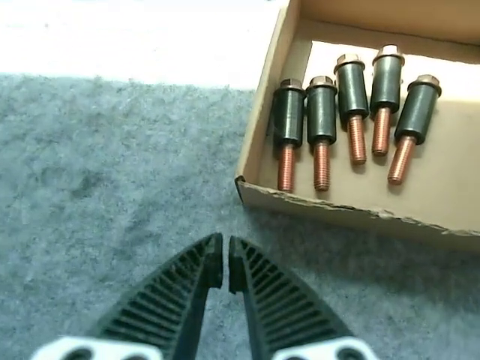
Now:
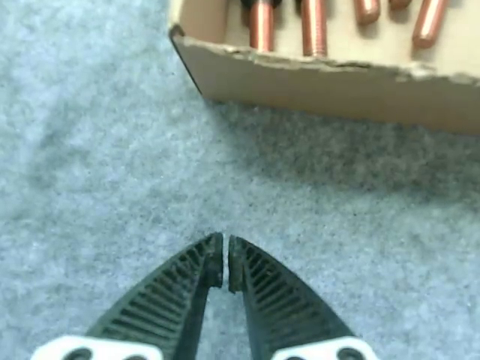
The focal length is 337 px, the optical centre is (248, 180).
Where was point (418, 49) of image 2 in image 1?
[391, 184]
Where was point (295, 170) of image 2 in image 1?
[305, 261]
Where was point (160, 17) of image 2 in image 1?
[218, 147]
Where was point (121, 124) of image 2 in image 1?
[185, 218]
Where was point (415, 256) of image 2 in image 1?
[389, 332]
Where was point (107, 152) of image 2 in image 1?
[173, 237]
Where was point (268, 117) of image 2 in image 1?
[287, 221]
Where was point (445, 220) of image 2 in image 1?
[412, 307]
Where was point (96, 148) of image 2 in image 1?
[165, 233]
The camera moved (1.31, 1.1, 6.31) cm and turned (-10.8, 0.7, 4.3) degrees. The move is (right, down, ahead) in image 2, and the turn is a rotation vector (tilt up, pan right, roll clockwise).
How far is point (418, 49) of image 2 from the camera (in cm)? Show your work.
Match in image 1: (391, 184)
Lens distortion: small
With the camera's turn undone = (391, 184) rotated by (10.8, -0.7, -4.3) degrees = (386, 109)
Disparity in y = 109 - 49 = 60 px
Pixels from centre = 109 - 180 = -71 px
Depth = (focal length * move down - pixels from centre * move ahead) / disparity = (337 * 1.1 - (-71) * 6.31) / 60 = (370.7 - (-448.01)) / 60 = 818.71 / 60 = 13.6 cm
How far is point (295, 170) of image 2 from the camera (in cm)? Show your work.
Match in image 1: (305, 261)
Lens distortion: small
With the camera's turn undone = (305, 261) rotated by (10.8, -0.7, -4.3) degrees = (303, 192)
Disparity in y = 192 - 170 = 22 px
Pixels from centre = 192 - 180 = 12 px
Depth = (focal length * move down - pixels from centre * move ahead) / disparity = (337 * 1.1 - 12 * 6.31) / 22 = (370.7 - 75.72) / 22 = 294.98 / 22 = 13.4 cm
